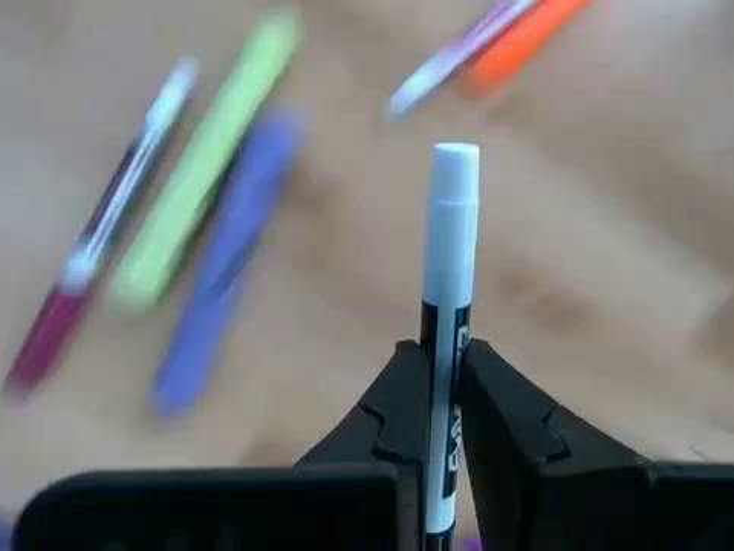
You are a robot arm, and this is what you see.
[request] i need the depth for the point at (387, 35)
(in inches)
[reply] Approximately 8.9 inches.
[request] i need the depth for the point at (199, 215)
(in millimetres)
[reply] It's 207 millimetres away.
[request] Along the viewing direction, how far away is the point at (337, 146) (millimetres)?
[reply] Roughly 222 millimetres.
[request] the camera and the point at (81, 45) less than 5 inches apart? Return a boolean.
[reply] false
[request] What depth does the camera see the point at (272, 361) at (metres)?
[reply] It's 0.218 metres away.
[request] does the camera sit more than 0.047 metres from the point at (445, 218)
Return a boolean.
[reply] true
